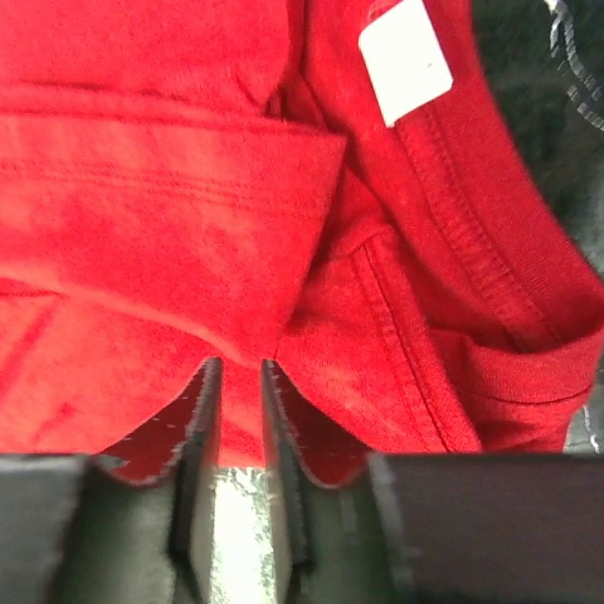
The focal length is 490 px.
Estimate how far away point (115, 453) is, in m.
0.08
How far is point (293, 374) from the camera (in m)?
0.18
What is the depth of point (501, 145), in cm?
13.6
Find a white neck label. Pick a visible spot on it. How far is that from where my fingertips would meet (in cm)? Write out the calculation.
Where the fingertips would meet: pixel (239, 371), depth ≈ 14.9 cm
White neck label: pixel (405, 57), depth ≈ 13.3 cm
Ahead = object depth - fingertip depth = 13.3 - 14.9 = -1.6 cm
Right of the fingertips ≈ 4.5 cm
Down from the fingertips ≈ -8.7 cm
Distance = √(ahead² + right² + down²) = √((-1.6)² + 4.5² + (-8.7)²) = 9.9 cm
